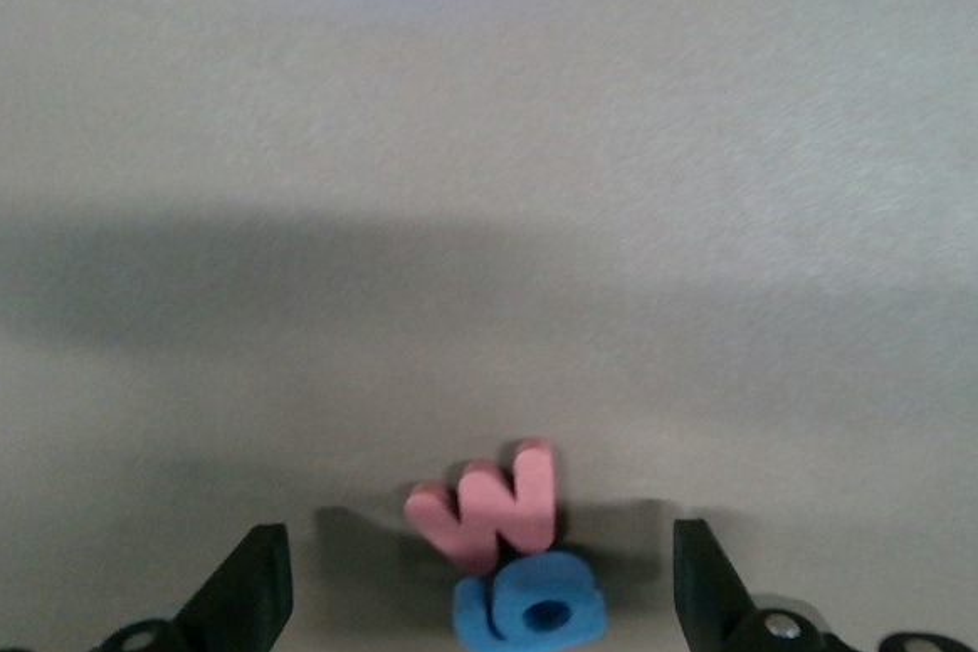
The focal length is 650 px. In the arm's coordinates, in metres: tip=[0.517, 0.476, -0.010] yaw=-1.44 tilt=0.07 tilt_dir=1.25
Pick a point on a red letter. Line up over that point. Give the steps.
Red letter: at (486, 510)
Where the gripper would land: (483, 530)
Gap right in the image: about 0.002 m
Gap up in the image: about 0.011 m
Image right, in the arm's axes = (cos(yaw), sin(yaw)) = (cos(-1.44), sin(-1.44)) = (0.130, -0.991)
Image up, in the arm's axes = (-sin(yaw), cos(yaw)) = (0.991, 0.130)
Move = gap right * image right + gap up * image up = 0.002 * (0.130, -0.991) + 0.011 * (0.991, 0.130) = (0.011, -0.001) m
Target = tip + move = (0.517, 0.476) + (0.011, -0.001) = (0.528, 0.475) m
Distance to move = sqrt(0.011^2 + (-0.001)^2) = 0.011 m
Lined up to begin with (within 0.02 m)? 0.011 < 0.02, so yes
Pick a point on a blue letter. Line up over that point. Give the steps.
Blue letter: at (526, 612)
Where the gripper would land: (483, 530)
Gap right in the image: about 0.011 m
Gap up in the image: about -0.014 m
Image right, in the arm's axes = (cos(yaw), sin(yaw)) = (cos(-1.44), sin(-1.44)) = (0.130, -0.991)
Image up, in the arm's axes = (-sin(yaw), cos(yaw)) = (0.991, 0.130)
Move = gap right * image right + gap up * image up = 0.011 * (0.130, -0.991) + (-0.014) * (0.991, 0.130) = (-0.012, -0.013) m
Target = tip + move = (0.517, 0.476) + (-0.012, -0.013) = (0.505, 0.463) m
Distance to move = sqrt((-0.012)^2 + (-0.013)^2) = 0.018 m
Lined up to begin with (within 0.02 m)? 0.018 < 0.02, so yes
